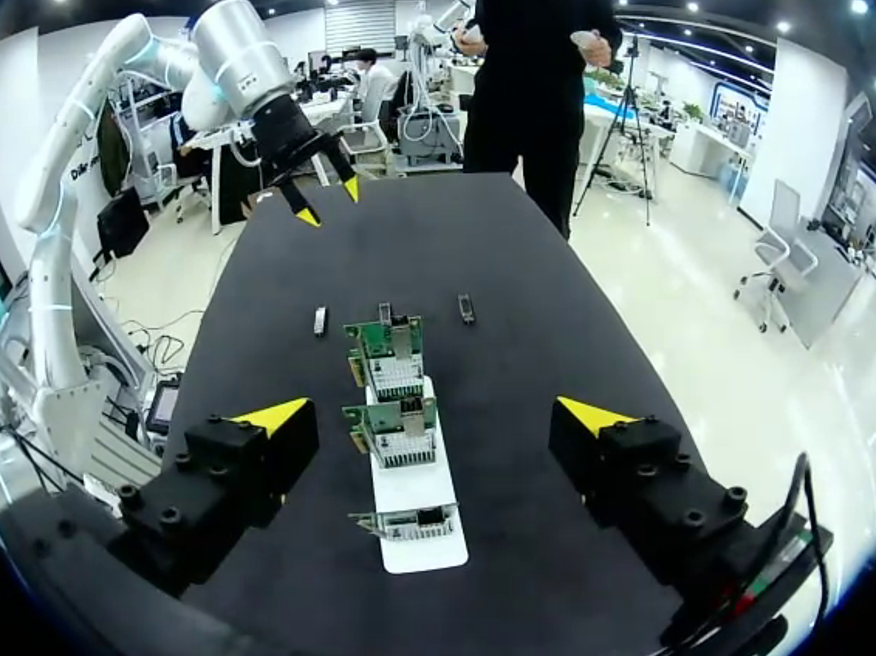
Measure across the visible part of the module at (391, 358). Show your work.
Real size ≈ 6.7 cm
Edges: (350, 364), (421, 354)
Apparent size = √((421 − 350)² + (364 − 354)²) = 72 px
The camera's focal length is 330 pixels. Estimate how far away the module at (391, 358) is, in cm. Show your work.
Depth = focal length × real size ÷ apparent size = 330 × 6.7 ÷ 72 = 30.7 cm
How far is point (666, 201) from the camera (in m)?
2.583
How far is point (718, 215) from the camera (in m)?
2.526
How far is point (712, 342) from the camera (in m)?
1.359
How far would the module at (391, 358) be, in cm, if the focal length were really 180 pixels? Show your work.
Depth = focal length × real size ÷ apparent size = 180 × 6.7 ÷ 72 = 16.8 cm
